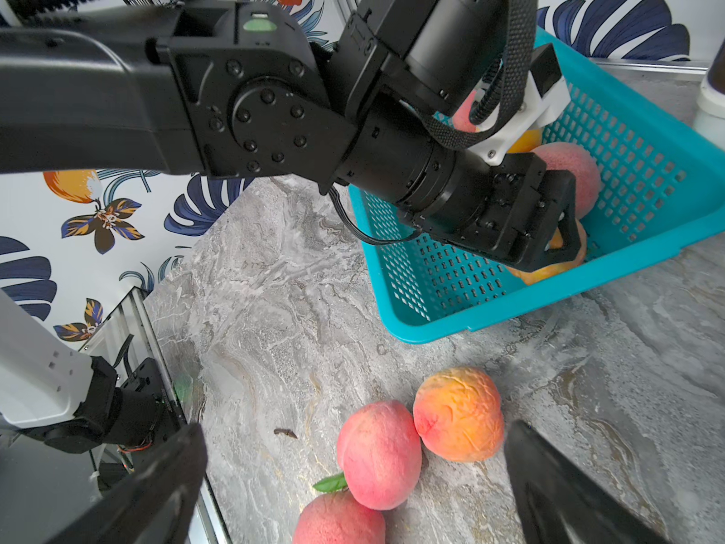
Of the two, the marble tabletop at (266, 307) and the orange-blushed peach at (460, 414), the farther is the marble tabletop.
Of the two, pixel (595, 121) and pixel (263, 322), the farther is pixel (263, 322).
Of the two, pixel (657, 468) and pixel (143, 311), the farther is pixel (143, 311).
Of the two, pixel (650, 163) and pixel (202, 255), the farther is pixel (202, 255).
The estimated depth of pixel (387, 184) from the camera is 0.19 m.
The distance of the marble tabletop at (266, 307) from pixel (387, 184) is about 0.33 m.
